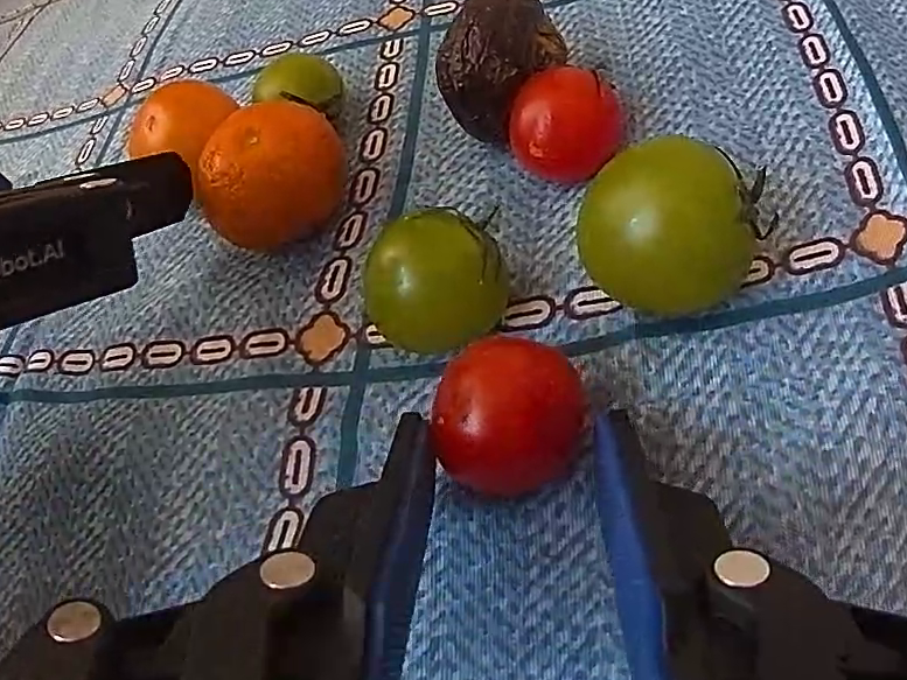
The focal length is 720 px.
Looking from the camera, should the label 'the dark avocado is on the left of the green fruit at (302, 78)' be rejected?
Yes.
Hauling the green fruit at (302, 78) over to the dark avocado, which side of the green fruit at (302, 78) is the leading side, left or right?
Right.
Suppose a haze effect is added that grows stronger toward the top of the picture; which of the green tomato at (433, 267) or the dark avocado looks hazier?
The dark avocado.
